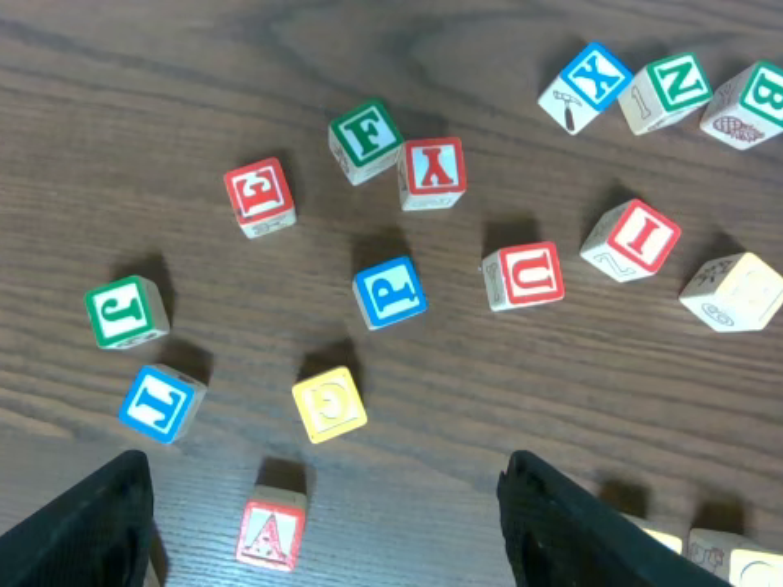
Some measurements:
From the camera's view, would pushing the blue-framed cube at x=389, y=287 on its right side make it slide toward the red-framed cube at x=258, y=188?
Answer: yes
Which side of the blue-framed cube at x=389, y=287 needs a block so the red-framed cube at x=258, y=188 can't slide sideways into it, right or left, from the camera's view?
Answer: left
